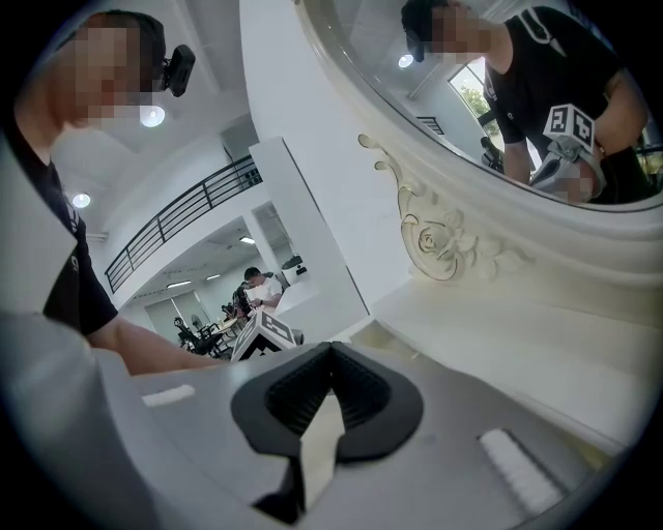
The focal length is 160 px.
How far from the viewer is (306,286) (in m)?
1.511

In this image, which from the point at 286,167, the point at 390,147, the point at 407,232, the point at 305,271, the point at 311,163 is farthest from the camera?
the point at 305,271

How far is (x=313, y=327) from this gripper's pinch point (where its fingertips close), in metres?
1.059

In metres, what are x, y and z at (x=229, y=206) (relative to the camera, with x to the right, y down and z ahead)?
(-2.157, -1.217, 2.863)

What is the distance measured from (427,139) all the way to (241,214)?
3503mm

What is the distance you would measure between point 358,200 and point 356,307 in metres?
0.829

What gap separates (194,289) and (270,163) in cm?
617.7

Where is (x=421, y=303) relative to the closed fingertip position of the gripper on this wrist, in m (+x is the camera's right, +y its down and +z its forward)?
(0.167, 0.018, 0.147)

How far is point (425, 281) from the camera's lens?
0.981 ft

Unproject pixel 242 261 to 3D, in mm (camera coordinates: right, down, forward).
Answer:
(-3072, -89, 5011)

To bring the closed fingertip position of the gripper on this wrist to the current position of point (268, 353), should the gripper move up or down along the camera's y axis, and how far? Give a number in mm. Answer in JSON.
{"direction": "down", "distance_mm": 51}

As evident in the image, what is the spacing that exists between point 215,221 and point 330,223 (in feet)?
10.370

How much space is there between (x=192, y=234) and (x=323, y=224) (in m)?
3.475

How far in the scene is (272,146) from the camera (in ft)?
3.083

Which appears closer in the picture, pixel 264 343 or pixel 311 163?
pixel 264 343

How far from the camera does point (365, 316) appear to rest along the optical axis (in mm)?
1128

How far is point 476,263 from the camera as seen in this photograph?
0.569 ft

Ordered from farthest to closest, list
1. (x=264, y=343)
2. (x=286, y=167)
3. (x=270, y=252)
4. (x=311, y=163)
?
1. (x=270, y=252)
2. (x=286, y=167)
3. (x=311, y=163)
4. (x=264, y=343)

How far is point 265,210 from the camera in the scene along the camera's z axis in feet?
10.827

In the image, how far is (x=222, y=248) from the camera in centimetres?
381.5

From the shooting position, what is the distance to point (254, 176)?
3041 mm

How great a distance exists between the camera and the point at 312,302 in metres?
1.054

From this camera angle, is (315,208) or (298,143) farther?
(315,208)

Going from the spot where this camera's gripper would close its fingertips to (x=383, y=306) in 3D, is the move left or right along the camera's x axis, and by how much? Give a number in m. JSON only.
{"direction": "right", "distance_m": 0.113}

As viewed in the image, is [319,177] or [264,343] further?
[319,177]

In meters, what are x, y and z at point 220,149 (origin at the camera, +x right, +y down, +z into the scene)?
(-2.765, -2.846, 2.879)

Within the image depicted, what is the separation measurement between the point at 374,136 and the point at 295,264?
2306 millimetres
